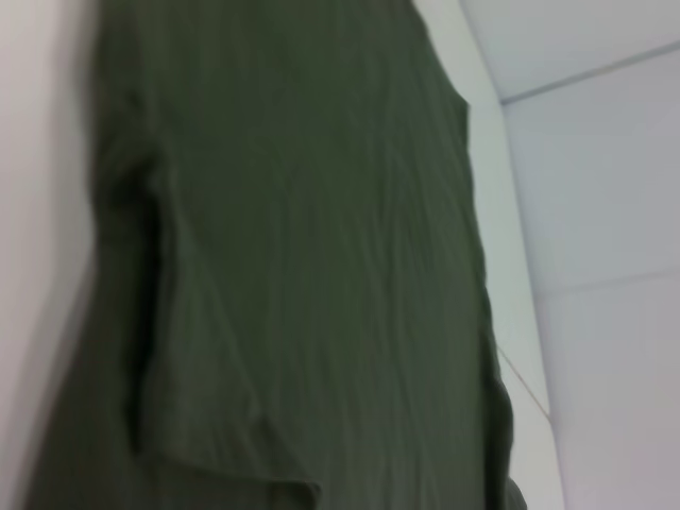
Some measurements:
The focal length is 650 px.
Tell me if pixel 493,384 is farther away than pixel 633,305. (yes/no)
no
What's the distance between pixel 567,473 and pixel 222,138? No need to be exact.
about 76 centimetres
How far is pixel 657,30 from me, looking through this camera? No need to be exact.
about 101 centimetres
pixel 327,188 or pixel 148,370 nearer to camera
pixel 148,370
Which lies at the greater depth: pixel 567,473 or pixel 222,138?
pixel 567,473
